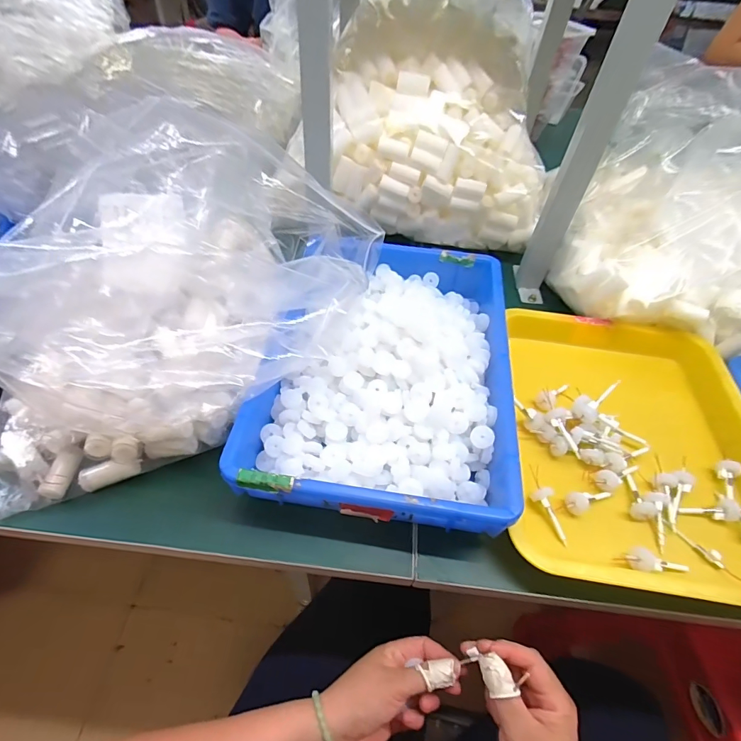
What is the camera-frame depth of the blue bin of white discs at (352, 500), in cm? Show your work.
Opposite edges: (218, 460), (520, 462)
Real span parallel to the image plane ≈ 32.8 cm
Apparent span = √((520 - 218)² + (462 - 460)²) = 302 px
Focal length ≈ 410 px
Depth = focal length × real span / apparent span = 410 × 32.8 / 302 = 44.5 cm
